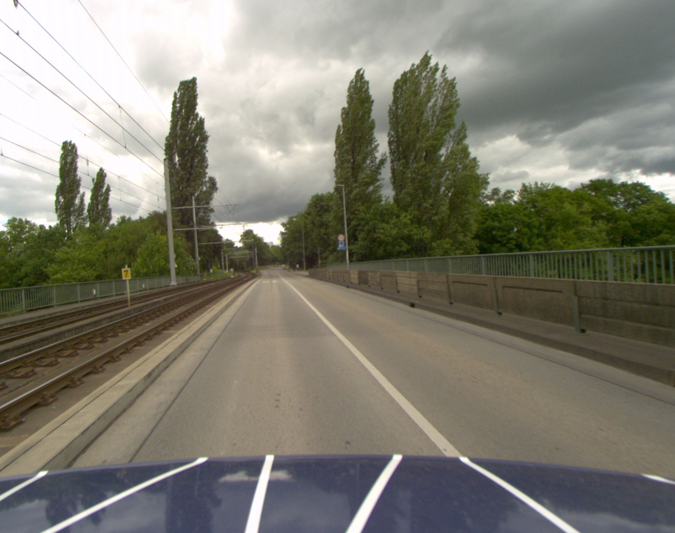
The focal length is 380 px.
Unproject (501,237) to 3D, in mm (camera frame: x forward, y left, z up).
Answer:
(60882, -23227, 4254)

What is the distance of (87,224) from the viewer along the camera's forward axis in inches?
2039

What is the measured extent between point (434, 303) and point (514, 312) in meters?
3.76

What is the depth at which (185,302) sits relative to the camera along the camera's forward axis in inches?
674

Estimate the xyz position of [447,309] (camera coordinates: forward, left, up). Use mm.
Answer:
(10494, -2714, -1126)

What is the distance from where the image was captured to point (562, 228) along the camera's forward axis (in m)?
61.7

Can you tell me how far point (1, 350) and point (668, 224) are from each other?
80056 millimetres

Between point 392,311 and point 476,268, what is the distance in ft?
14.1

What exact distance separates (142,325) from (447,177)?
140 feet

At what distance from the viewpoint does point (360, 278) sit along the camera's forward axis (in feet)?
67.6

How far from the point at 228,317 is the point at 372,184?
140 ft

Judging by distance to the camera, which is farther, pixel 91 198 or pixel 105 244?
pixel 91 198

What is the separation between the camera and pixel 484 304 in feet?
29.9

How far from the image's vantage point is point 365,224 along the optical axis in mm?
52211

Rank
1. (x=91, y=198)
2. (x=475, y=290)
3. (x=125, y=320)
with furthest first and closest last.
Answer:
1. (x=91, y=198)
2. (x=125, y=320)
3. (x=475, y=290)

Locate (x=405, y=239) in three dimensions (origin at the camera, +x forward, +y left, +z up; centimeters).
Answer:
(4710, -752, 323)

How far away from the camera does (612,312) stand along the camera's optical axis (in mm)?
5923

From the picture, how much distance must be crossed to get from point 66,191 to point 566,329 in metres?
66.2

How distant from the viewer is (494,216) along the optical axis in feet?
208

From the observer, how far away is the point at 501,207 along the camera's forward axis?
2429 inches

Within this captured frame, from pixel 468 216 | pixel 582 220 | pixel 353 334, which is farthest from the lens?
pixel 582 220

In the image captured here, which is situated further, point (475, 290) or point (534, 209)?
point (534, 209)

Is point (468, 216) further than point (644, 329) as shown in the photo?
Yes
